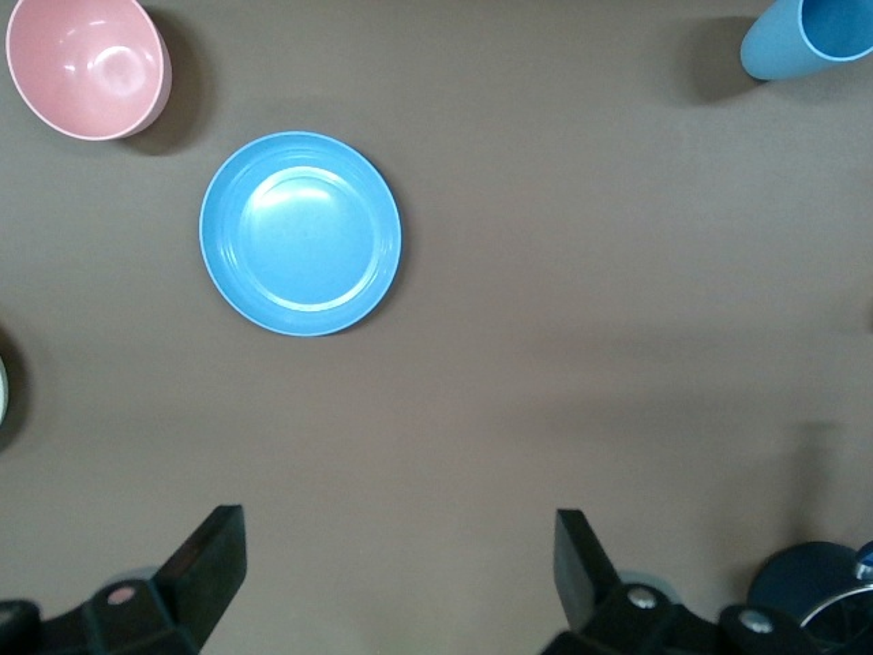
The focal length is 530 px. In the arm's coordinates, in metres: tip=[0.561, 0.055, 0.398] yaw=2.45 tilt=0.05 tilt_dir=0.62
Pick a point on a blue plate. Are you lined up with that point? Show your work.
Blue plate: at (302, 232)
Going straight down, the gripper lands at: (431, 323)
Offset right in the picture ≈ -0.129 m
Offset up in the picture ≈ 0.095 m
Picture right, in the arm's axes = (cos(yaw), sin(yaw)) = (cos(2.45), sin(2.45)) = (-0.770, 0.638)
Picture up, in the arm's axes = (-sin(yaw), cos(yaw)) = (-0.638, -0.770)
Move = offset right * picture right + offset up * picture up = -0.129 * (-0.770, 0.638) + 0.095 * (-0.638, -0.770) = (0.039, -0.155) m
New position = tip + move = (0.561, 0.055) + (0.039, -0.155) = (0.600, -0.100) m
Length of the move = sqrt(0.039^2 + (-0.155)^2) = 0.160 m
Lined up (within 0.02 m)? 0.160 >= 0.02, so no
